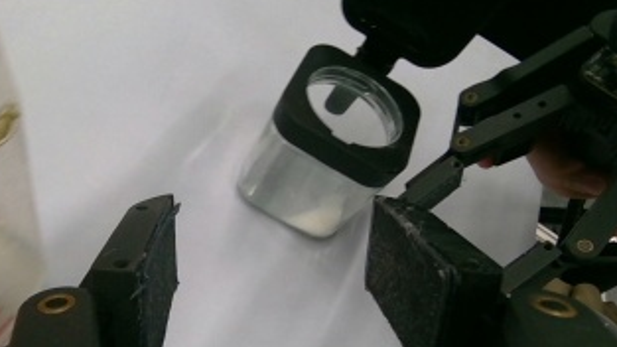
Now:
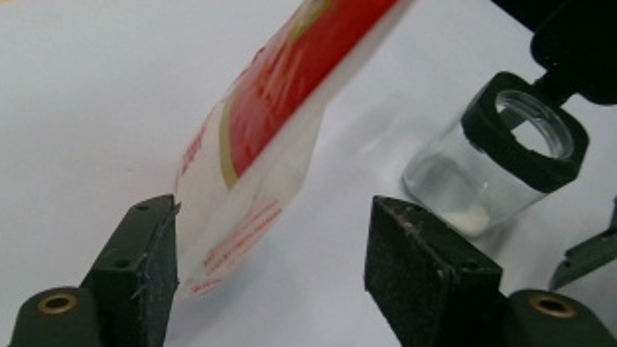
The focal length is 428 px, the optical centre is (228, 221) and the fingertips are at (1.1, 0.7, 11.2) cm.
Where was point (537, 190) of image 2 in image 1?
[368, 186]
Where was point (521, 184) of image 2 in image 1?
[351, 182]
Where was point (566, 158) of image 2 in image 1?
[395, 143]
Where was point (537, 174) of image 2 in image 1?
[364, 170]
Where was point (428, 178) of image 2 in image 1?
[268, 180]
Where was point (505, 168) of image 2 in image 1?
[332, 167]
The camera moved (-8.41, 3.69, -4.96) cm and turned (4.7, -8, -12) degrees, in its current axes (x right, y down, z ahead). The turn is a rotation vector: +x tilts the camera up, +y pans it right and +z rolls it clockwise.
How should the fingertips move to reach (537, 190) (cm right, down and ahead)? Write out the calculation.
Match in image 1: (368, 186)
Lens distortion: small
With the camera's turn undone = (368, 186) rotated by (-4.7, 8, 12) degrees = (438, 258)
Shift in x = 438 - 537 = -99 px
Pixels from centre = 438 - 228 = 210 px
Depth = (focal length · move right - pixels from centre · move ahead) / shift = (428 · (-8.41) - 210 · (-4.96)) / (-99) = (-3599.48 - (-1041.6)) / (-99) = -2557.88 / (-99) = 25.8 cm
Right of the camera ≈ 18.8 cm
Down from the camera ≈ -1.9 cm
Offset = (right, down, depth) - fingertips = (18.8, -1.9, 25.8) - (1.1, 0.7, 11.2) = (17.7, -2.6, 14.6) cm
If I closed now, would that point be between the fingertips? no
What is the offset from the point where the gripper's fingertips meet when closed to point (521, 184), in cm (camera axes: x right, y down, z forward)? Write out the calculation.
Match in image 1: (351, 182)
Lens distortion: small
With the camera's turn undone = (351, 182) rotated by (-4.7, 8, 12) degrees = (420, 250)
Shift in x = 420 - 521 = -101 px
Pixels from centre = 420 - 228 = 192 px
Depth = (focal length · move right - pixels from centre · move ahead) / shift = (428 · (-8.41) - 192 · (-4.96)) / (-101) = (-3599.48 - (-952.32)) / (-101) = -2647.16 / (-101) = 26.2 cm
Right of the camera ≈ 18.1 cm
Down from the camera ≈ -2.3 cm
Offset = (right, down, depth) - fingertips = (18.1, -2.3, 26.2) - (1.1, 0.7, 11.2) = (17.0, -3.0, 15.0) cm
If I closed now, would that point be between the fingertips? no
